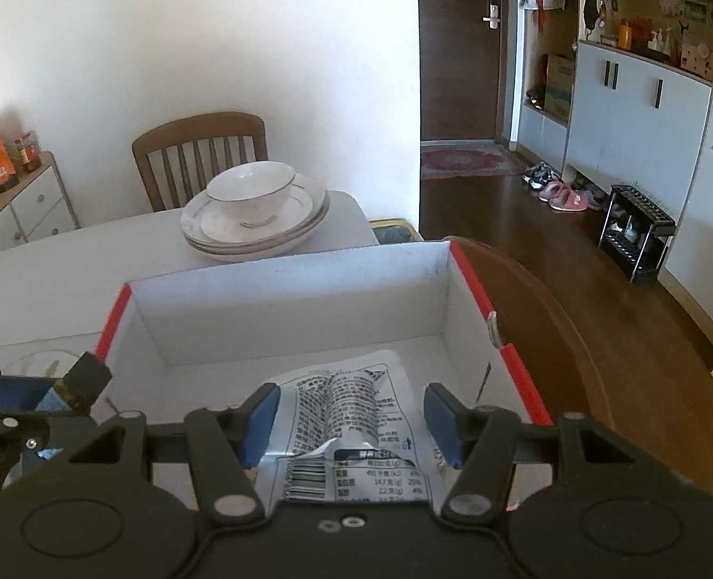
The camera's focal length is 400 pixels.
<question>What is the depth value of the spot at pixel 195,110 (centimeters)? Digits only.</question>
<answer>109.6</answer>
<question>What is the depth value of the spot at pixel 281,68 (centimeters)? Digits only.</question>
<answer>106.1</answer>
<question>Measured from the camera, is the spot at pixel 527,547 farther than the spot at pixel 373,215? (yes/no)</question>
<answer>no</answer>
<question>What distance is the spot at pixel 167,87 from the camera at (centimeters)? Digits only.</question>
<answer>103.0</answer>
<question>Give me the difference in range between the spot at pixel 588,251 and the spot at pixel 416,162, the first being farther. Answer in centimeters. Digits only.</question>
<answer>43.2</answer>
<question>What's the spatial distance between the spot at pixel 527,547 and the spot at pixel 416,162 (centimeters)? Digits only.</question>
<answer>138.1</answer>
